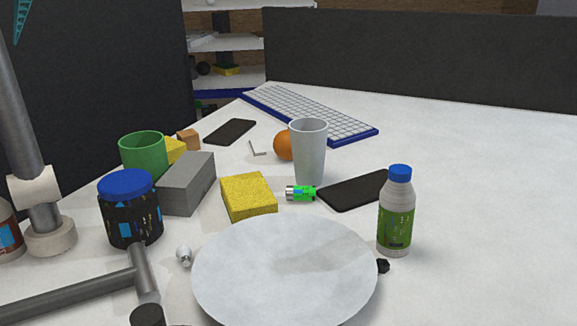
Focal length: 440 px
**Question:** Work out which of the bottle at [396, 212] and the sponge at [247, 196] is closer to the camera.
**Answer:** the bottle

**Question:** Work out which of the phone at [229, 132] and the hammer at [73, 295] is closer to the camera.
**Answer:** the hammer

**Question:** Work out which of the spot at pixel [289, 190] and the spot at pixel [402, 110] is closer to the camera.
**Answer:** the spot at pixel [289, 190]

